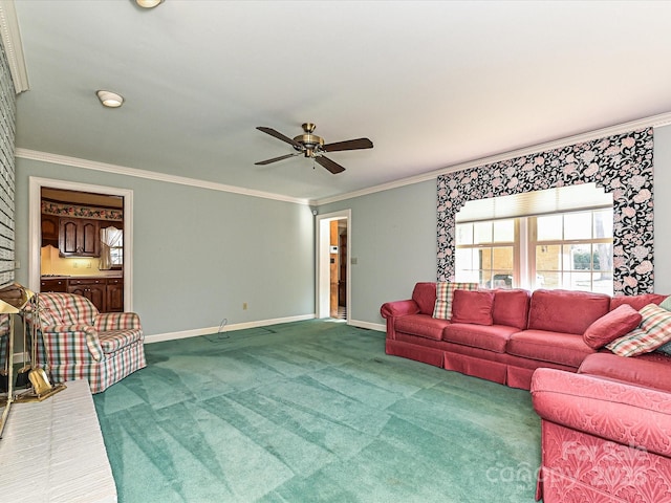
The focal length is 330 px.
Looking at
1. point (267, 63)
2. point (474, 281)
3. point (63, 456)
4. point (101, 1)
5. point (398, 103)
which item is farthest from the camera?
point (474, 281)

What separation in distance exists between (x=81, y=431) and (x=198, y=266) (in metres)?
3.85

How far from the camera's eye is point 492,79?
2408 millimetres

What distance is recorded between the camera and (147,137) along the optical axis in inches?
138

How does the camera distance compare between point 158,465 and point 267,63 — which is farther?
point 267,63

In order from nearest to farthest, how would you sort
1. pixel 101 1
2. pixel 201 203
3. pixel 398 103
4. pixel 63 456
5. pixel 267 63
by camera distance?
pixel 63 456 → pixel 101 1 → pixel 267 63 → pixel 398 103 → pixel 201 203

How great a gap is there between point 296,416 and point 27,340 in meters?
3.11

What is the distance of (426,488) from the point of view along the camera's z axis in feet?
5.55

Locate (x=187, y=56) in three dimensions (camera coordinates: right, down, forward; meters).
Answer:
(-0.96, -1.26, 2.12)

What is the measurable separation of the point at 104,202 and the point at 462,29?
7437 millimetres

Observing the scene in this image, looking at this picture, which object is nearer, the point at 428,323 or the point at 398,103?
the point at 398,103

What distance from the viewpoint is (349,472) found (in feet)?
5.98

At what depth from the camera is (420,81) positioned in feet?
7.96

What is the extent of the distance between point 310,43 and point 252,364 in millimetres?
3197

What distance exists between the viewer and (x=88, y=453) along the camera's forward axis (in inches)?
56.9

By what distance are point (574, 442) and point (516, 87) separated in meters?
2.40

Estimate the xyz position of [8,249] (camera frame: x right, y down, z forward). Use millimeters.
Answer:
(-2324, -11, 2338)

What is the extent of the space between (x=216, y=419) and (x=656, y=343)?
322 cm

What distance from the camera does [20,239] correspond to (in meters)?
3.84

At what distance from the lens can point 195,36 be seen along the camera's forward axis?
1.94 meters

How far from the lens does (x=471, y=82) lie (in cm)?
245

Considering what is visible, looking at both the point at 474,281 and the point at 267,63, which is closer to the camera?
the point at 267,63

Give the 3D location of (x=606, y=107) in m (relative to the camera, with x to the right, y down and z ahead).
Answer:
(2.37, -1.26, 2.87)
